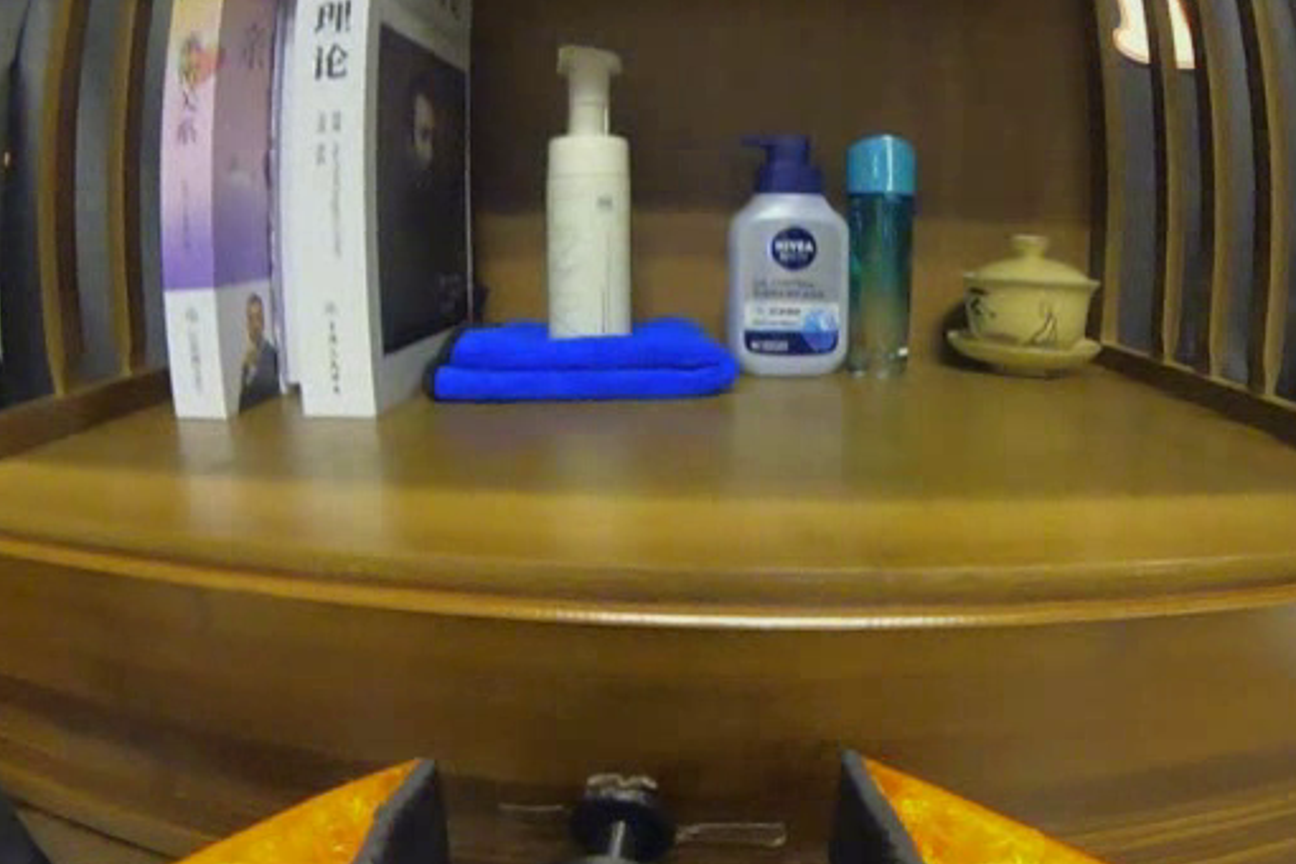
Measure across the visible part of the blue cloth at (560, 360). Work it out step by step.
Actual size ≈ 12.7 cm
Opposite edges: (442, 364), (729, 356)
Size in pixels = √((729 - 442)² + (364 - 356)²) = 287 px
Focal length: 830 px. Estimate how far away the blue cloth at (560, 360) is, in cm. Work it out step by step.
Distance = focal length · actual size / size in pixels = 830 · 12.7 / 287 = 36.7 cm
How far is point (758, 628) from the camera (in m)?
0.17
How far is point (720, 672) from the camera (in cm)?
17.3
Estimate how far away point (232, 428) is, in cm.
31.4
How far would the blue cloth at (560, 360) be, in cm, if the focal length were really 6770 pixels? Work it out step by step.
Distance = focal length · actual size / size in pixels = 6770 · 12.7 / 287 = 299.6 cm
